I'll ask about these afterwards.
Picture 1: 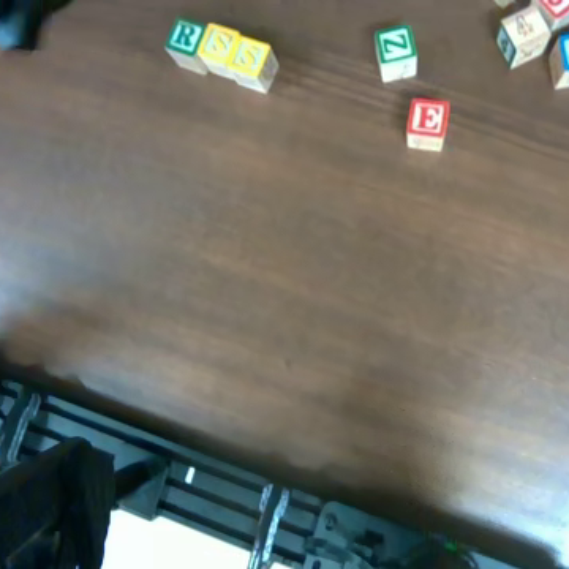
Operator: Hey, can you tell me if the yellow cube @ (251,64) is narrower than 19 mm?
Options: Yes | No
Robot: No
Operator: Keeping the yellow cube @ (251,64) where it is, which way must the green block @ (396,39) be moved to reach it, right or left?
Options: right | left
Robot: left
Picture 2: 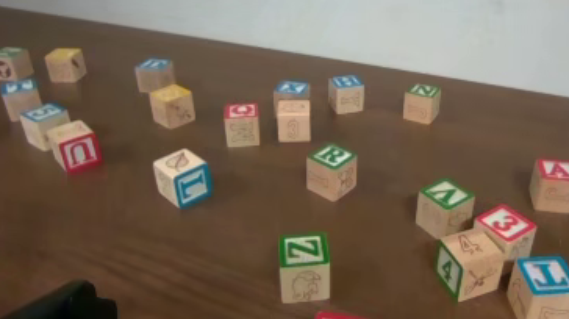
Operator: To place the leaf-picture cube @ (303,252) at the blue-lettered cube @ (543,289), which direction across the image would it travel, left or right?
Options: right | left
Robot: right
